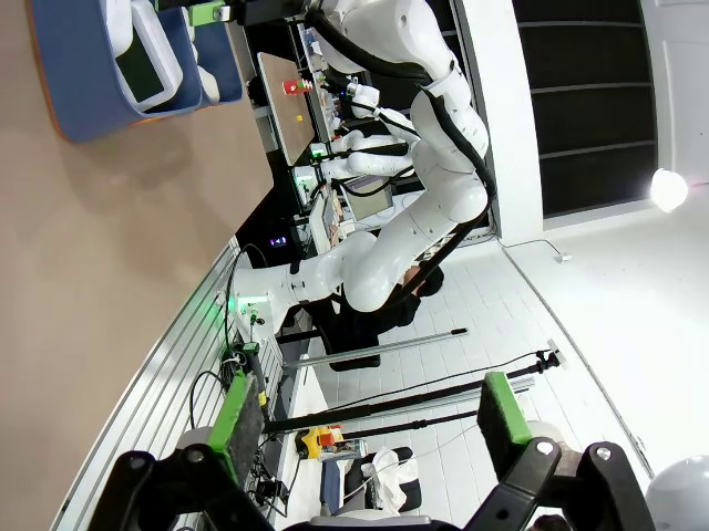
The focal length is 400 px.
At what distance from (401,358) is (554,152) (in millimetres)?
2863

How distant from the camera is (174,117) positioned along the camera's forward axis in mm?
558

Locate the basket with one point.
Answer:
[78,90]

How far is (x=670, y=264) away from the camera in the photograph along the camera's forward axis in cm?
303.1

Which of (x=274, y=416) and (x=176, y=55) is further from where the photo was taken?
(x=274, y=416)

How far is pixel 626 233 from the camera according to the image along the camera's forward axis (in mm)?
3716

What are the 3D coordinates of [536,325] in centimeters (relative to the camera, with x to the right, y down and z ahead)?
(151.1, 44.9, 306.3)

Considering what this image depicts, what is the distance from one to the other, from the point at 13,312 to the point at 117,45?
0.268m

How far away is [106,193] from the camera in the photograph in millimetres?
380

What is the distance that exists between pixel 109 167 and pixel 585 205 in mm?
4952

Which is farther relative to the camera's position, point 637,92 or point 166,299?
point 637,92

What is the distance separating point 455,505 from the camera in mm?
2038

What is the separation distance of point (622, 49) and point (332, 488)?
5101 mm

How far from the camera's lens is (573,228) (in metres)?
4.151

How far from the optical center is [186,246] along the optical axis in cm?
54.7

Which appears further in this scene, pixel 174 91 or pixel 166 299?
pixel 166 299

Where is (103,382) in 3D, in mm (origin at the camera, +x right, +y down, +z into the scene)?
(-238, 105, 320)

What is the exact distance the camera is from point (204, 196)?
63.5 cm
